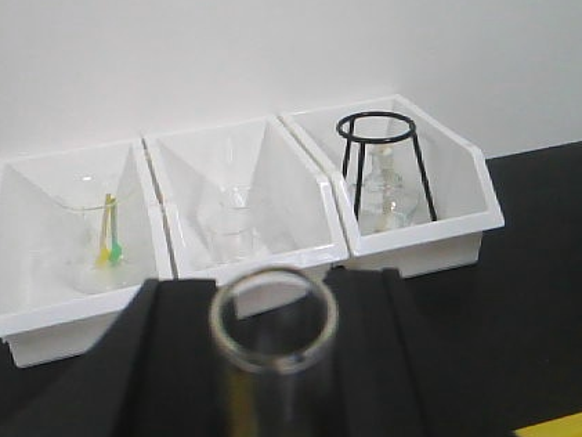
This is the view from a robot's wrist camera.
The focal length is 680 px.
the spot at pixel (202, 47) distance to camera (centimetres) ... 73.5
the spot at pixel (436, 266) depth value (centimetres) ... 69.5
distance camera to the spot at pixel (528, 79) (centimetres) ... 88.6
3D dist the spot at pixel (528, 79) to the spot at pixel (416, 24) (centimetres) ... 18.6
